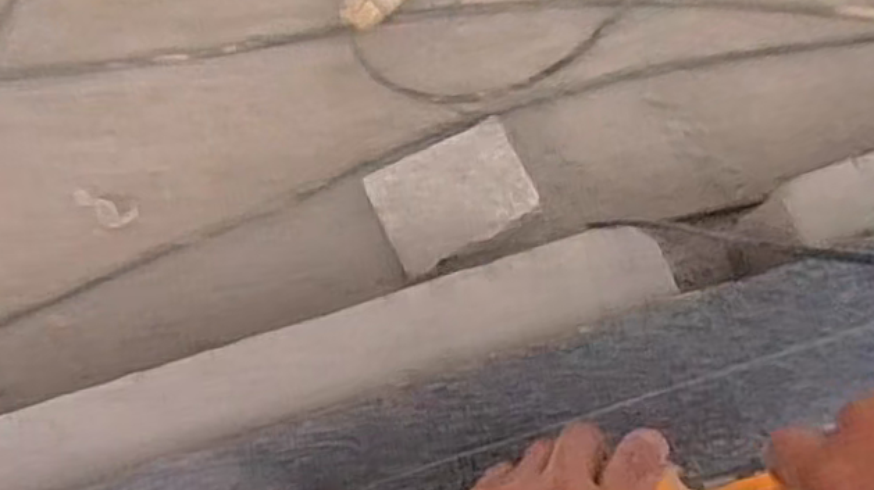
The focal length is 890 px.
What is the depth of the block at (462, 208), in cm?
75.4
